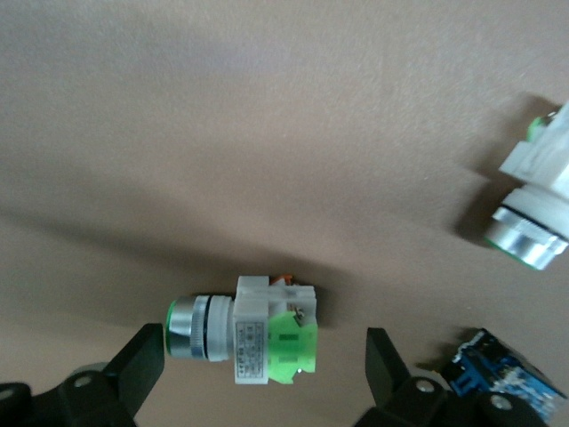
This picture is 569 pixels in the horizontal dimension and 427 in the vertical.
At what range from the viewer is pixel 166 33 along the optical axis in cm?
12.3

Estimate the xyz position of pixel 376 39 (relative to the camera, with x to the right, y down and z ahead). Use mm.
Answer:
(33, -66, 127)

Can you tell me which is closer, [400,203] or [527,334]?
[400,203]

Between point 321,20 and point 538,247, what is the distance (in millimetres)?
117

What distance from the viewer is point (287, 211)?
14.9 centimetres

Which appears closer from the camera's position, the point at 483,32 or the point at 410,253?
the point at 483,32

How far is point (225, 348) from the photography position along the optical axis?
5.56 inches

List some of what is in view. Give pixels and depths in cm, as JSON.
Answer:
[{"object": "green button", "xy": [249, 330], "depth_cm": 13.7}]

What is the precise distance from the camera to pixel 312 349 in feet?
0.46

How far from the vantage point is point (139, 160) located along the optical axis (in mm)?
139

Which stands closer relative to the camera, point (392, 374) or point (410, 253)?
point (392, 374)

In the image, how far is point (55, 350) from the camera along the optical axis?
0.17 m

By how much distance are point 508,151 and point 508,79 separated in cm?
2.9

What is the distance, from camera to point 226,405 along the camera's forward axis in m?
0.19

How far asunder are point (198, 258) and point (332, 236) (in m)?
0.06

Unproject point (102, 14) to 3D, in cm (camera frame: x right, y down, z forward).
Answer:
(-6.5, -7.1, 12.0)

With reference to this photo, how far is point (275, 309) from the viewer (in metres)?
0.14

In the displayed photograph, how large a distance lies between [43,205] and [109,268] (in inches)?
1.48
